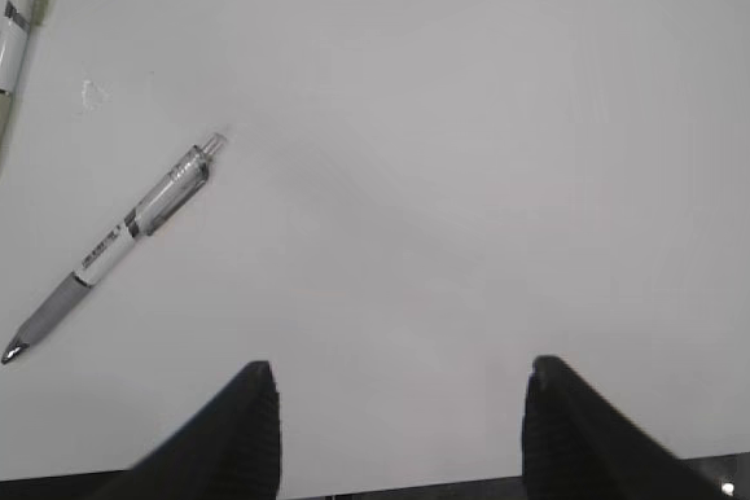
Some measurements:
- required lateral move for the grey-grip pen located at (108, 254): left
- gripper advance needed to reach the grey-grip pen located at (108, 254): 18.2cm
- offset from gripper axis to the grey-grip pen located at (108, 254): left by 13.6cm and down by 5.9cm
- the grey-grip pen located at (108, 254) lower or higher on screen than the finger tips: higher
